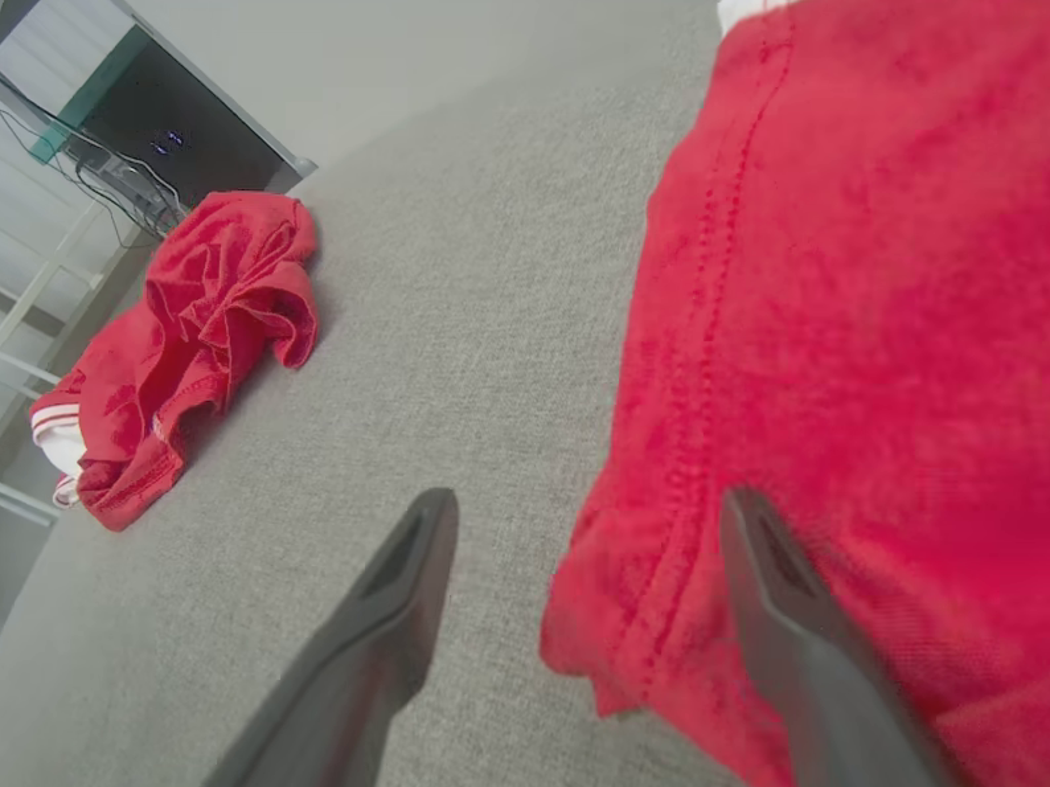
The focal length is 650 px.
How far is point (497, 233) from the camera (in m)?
0.232
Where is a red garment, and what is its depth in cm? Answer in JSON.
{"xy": [168, 359], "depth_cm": 30.3}
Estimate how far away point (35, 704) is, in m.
0.301
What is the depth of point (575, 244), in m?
0.198
